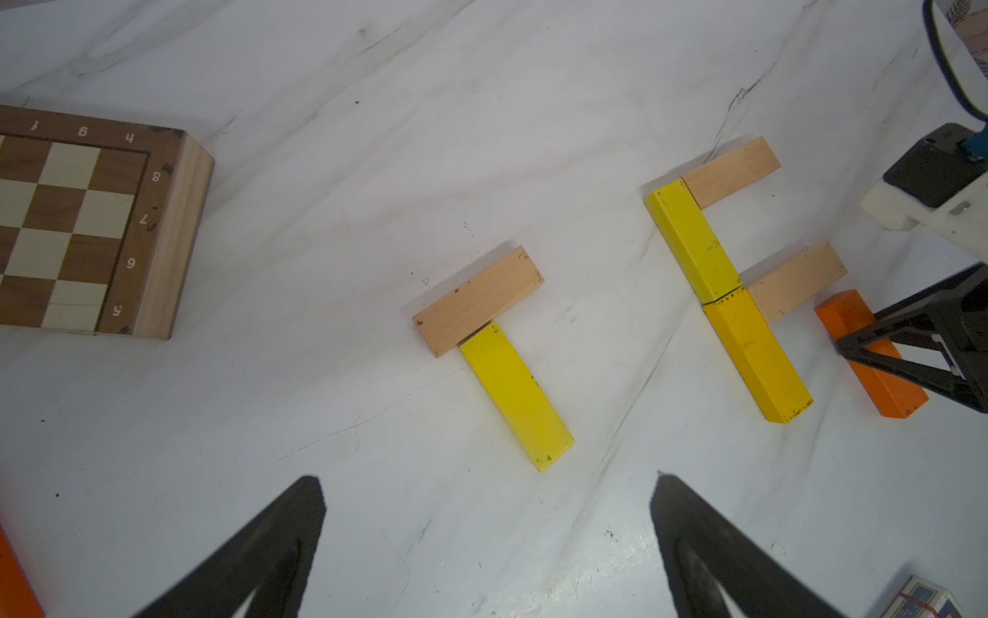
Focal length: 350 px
Please say if the yellow block at (516, 395) is on the left or right of the tool.
Right.
Is the chequered board at (80, 224) inside 4.7 in of the manipulator's finger tips? Write 1 for yes and 0 for no.
0
How far must the jaws travel forward to reach the level of the yellow block at (516, 395) (inches)?
Around 4 in.
